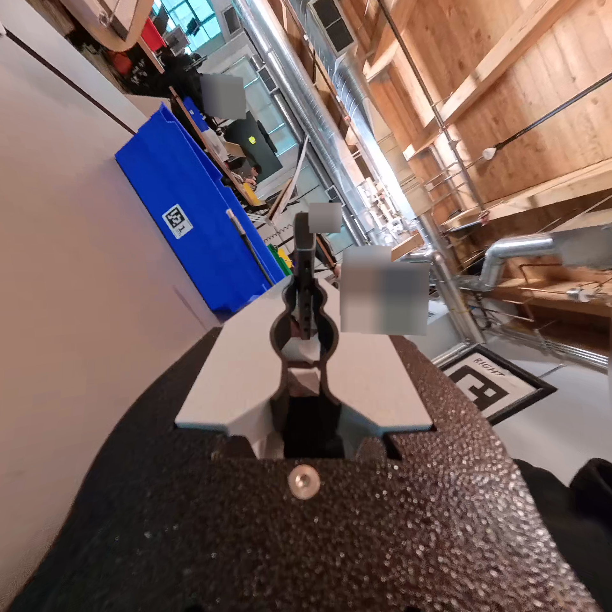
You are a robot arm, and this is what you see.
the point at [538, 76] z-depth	2.20 meters
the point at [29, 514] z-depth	0.10 meters
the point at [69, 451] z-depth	0.13 meters
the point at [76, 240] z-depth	0.21 meters
